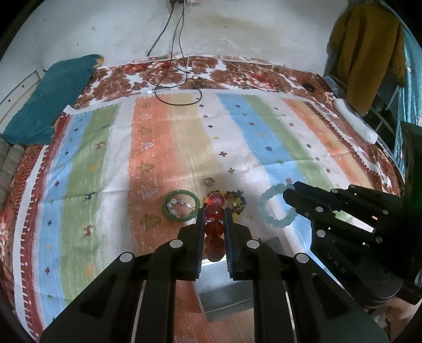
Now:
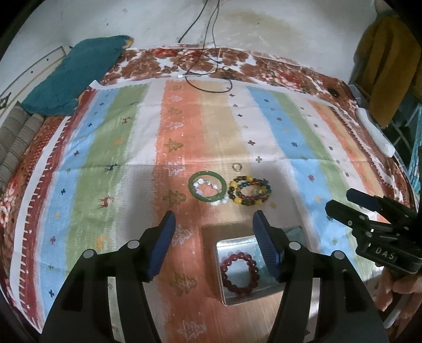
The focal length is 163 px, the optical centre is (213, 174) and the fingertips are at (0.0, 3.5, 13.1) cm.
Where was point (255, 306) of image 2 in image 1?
[243, 317]
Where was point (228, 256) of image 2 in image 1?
[208, 273]
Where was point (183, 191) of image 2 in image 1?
[158, 214]
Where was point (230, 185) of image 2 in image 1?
[204, 202]
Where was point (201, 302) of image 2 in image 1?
[189, 317]
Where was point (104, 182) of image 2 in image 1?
[85, 211]
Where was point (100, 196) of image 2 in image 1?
[83, 225]
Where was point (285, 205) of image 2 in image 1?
[262, 215]
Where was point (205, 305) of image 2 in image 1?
[192, 320]
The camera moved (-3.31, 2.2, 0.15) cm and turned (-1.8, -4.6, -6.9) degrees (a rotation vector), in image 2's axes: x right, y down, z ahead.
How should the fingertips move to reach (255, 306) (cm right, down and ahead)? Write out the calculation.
Same point in image 1: (243, 317)
Lens distortion: too large to triangulate
Estimated depth ≈ 19.2 cm
Right of the camera ≈ 6.7 cm
Down from the camera ≈ 21.5 cm
Offset = (right, down, depth) - fingertips = (6.7, 21.5, 19.2) - (0.0, 3.5, 13.1) = (6.7, 18.0, 6.1) cm
Between the fingers? no
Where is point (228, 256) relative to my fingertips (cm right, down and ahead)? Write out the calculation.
Same point in image 1: (208, 273)
Lens distortion: too large to triangulate
Estimated depth ≈ 23.9 cm
Right of the camera ≈ 2.5 cm
Down from the camera ≈ 13.5 cm
Offset = (right, down, depth) - fingertips = (2.5, 13.5, 23.9) - (0.0, 3.5, 13.1) = (2.5, 10.0, 10.8) cm
Between the fingers? no
